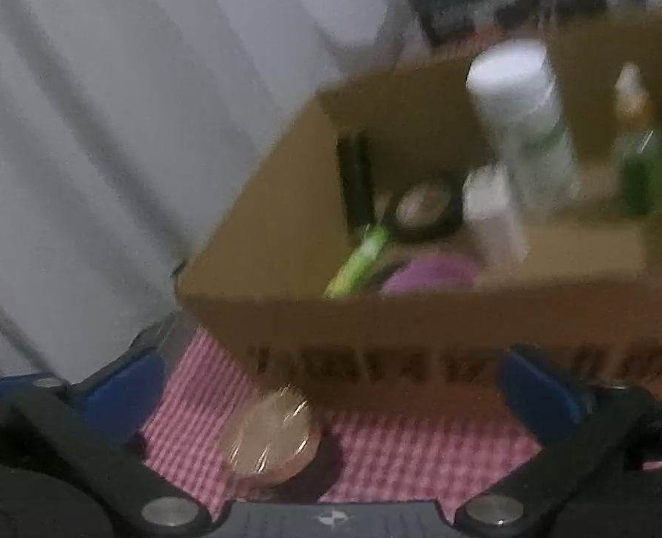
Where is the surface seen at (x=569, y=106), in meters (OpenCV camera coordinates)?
(0.160, -0.106, 0.336)

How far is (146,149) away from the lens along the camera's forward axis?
1.252 m

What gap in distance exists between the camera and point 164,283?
4.398 ft

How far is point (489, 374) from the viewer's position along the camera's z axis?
23.1 centimetres

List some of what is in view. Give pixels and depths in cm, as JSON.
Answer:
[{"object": "green tube", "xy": [357, 269], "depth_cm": 38.9}, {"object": "white curtain", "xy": [4, 46], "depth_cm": 95.6}]

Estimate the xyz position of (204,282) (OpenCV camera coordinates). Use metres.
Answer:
(-0.070, 0.008, 0.302)

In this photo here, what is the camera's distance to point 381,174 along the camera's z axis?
0.433m

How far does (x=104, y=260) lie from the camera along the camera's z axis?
3.937ft

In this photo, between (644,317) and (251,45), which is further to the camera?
(251,45)

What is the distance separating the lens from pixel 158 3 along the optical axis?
1.240 metres

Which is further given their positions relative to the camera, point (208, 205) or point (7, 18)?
point (208, 205)

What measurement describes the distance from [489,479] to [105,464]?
0.737 ft

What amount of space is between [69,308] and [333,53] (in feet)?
3.093

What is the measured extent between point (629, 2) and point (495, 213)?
1.544 meters

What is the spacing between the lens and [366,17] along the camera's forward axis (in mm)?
1569

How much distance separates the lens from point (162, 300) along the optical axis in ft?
4.386

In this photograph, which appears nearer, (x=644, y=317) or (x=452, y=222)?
(x=644, y=317)

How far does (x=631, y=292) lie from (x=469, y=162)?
0.252 meters
